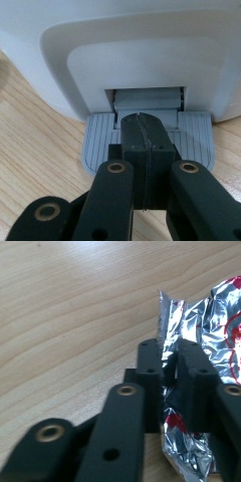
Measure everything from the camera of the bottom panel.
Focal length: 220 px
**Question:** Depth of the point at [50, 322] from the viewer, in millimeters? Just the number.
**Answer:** 140

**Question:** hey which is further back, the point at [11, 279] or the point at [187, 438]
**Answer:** point at [11, 279]

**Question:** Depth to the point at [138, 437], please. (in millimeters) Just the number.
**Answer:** 55

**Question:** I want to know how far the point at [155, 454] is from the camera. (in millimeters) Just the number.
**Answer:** 87

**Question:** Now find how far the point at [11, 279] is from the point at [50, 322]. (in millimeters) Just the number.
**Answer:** 54

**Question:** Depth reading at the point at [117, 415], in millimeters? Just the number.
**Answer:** 64

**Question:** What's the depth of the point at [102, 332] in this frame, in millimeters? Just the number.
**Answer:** 130

